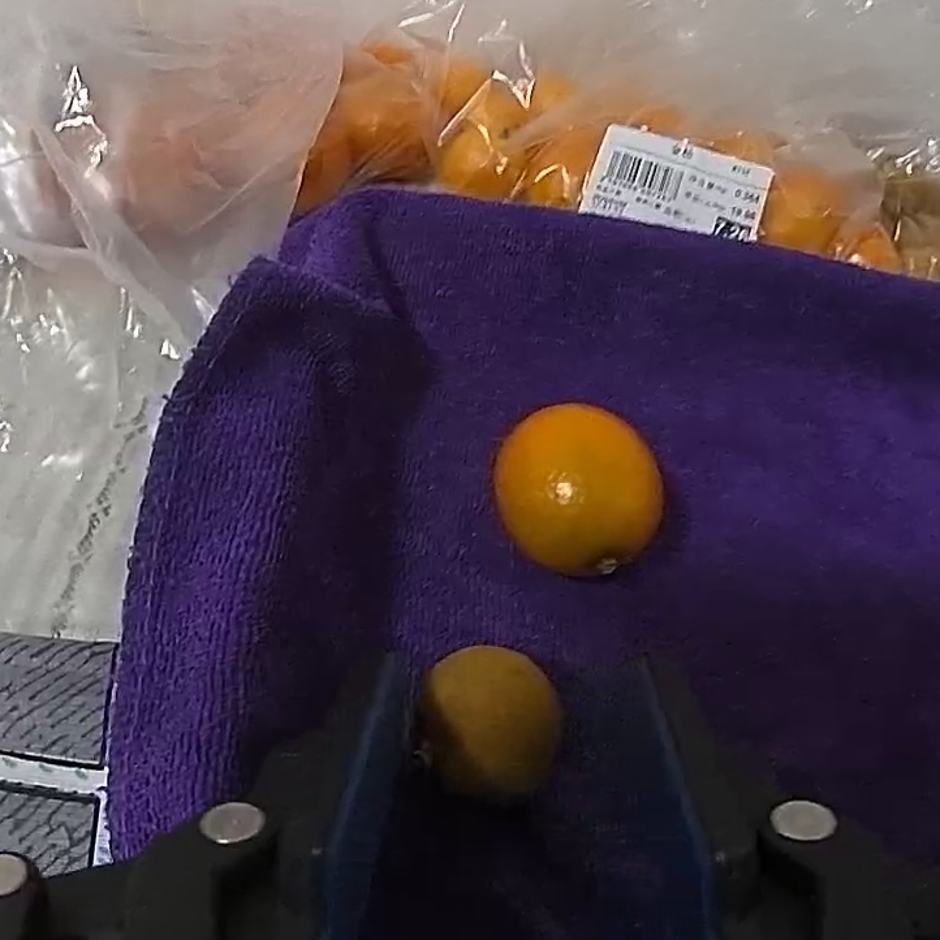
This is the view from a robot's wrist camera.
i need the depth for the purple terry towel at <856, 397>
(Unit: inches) 8.5
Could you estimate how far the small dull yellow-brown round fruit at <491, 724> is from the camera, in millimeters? 117
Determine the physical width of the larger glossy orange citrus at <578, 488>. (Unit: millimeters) 31
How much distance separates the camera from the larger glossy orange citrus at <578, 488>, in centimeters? 14.6
